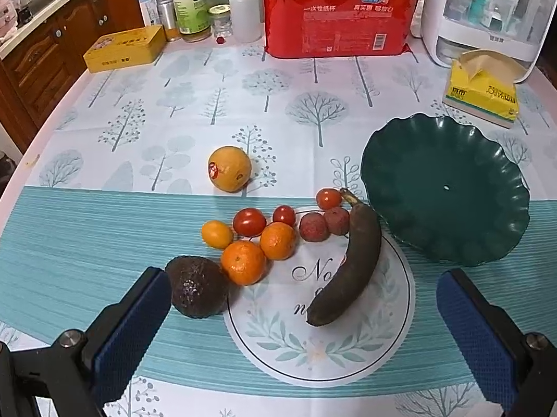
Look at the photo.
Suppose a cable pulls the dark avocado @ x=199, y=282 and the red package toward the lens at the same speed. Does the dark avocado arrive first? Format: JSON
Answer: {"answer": "yes"}
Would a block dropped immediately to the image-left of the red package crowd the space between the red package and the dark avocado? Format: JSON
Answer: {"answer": "yes"}
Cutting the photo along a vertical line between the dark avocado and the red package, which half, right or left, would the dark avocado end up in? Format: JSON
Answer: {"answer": "left"}
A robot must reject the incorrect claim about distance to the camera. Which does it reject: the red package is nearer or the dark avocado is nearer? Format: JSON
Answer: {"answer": "the red package is nearer"}
